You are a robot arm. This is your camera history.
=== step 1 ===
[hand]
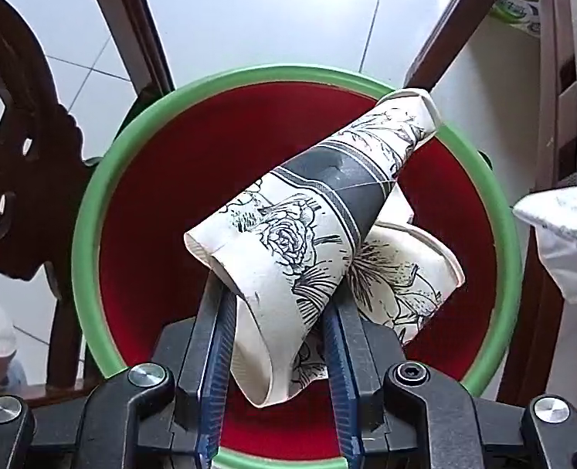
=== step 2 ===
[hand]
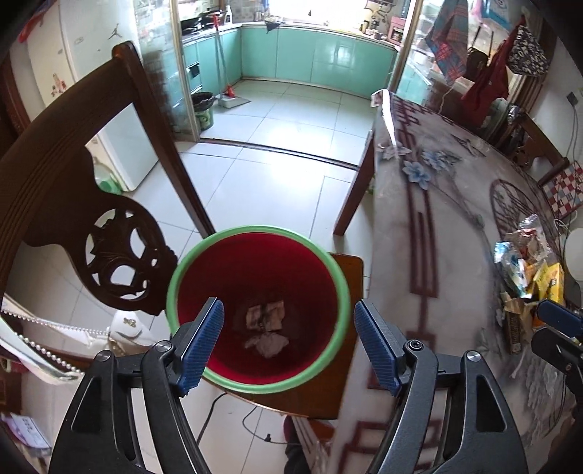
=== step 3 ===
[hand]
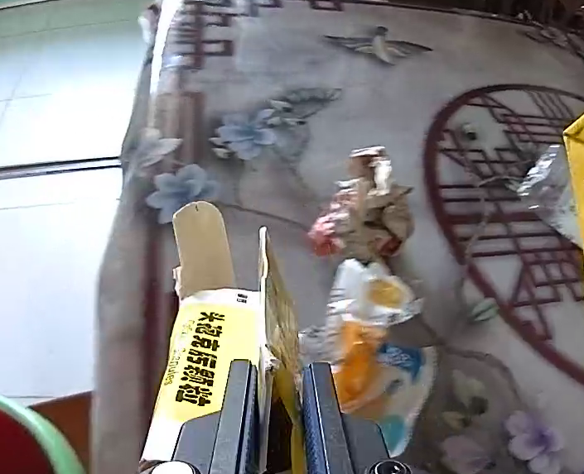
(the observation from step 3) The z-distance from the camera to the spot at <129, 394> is 279 mm.
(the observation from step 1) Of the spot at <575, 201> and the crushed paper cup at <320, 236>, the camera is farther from the spot at <575, 201>.
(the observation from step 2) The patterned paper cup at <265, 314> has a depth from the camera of 453 mm.
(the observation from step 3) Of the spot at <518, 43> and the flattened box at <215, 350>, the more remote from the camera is the spot at <518, 43>.
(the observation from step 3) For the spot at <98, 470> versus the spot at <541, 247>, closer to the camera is the spot at <98, 470>.
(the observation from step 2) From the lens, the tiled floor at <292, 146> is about 1475 mm away.
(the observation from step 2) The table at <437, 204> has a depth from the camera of 287 mm.
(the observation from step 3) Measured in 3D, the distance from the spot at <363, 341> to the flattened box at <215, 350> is 146 mm.
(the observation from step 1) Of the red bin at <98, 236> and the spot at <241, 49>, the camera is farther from the spot at <241, 49>.
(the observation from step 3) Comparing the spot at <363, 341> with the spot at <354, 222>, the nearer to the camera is the spot at <363, 341>.
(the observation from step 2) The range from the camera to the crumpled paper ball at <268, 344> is 421 mm.
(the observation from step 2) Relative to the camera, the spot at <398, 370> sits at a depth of 64 mm.
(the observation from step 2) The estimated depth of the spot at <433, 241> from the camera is 251 mm.
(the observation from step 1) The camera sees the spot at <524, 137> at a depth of 1035 mm.
